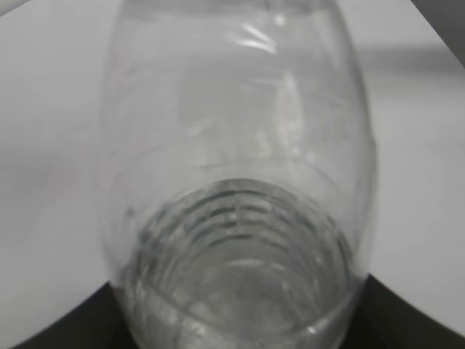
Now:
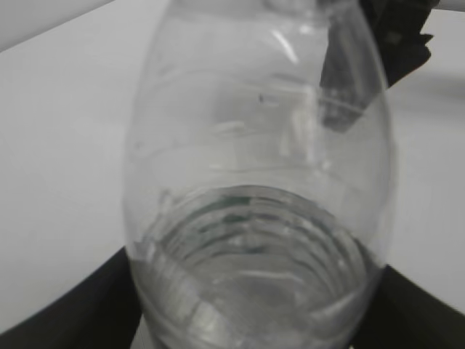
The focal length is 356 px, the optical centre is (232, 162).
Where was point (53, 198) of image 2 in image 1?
out of view
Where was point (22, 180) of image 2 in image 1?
out of view
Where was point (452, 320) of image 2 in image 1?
on the gripper
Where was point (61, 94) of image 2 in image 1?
out of view
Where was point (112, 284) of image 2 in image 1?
on the gripper
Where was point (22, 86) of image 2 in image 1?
out of view
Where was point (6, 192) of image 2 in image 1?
out of view
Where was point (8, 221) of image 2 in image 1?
out of view
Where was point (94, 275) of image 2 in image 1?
on the gripper
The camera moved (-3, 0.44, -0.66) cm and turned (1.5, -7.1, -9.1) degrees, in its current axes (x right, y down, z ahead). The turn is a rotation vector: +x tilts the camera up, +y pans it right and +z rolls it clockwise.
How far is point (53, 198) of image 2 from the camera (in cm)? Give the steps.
Match in image 1: out of view, so can't triangulate
Depth by eye ≈ 20.3 cm
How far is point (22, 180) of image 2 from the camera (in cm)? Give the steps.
Match in image 1: out of view, so can't triangulate
Depth by eye ≈ 21.5 cm
